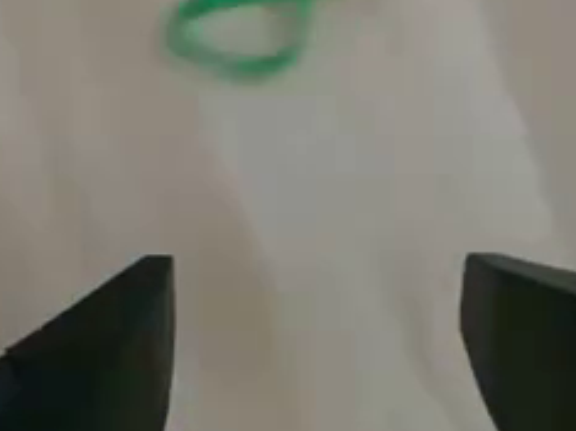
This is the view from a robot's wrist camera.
From the lens, the spot at pixel <123, 172> is about 200 mm away.
Of the two, the spot at pixel <506, 211> and the spot at pixel <74, 45>, the farther is the spot at pixel <506, 211>.
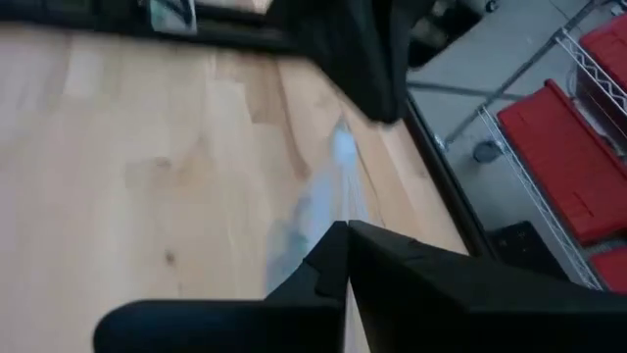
From the lens, the spot at pixel <97, 112> is about 305 mm away.
Of the two, the spot at pixel <349, 85> and the spot at pixel <429, 132>, the farther is the spot at pixel <429, 132>.
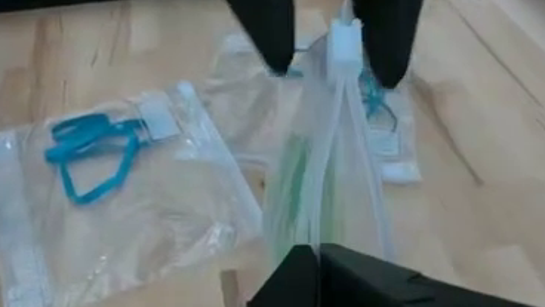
From the lens, the spot at pixel <516, 229> is about 291 mm away.
Of the two, the spot at pixel <493, 125> and the spot at pixel <508, 197>, the farther is the spot at pixel <493, 125>.
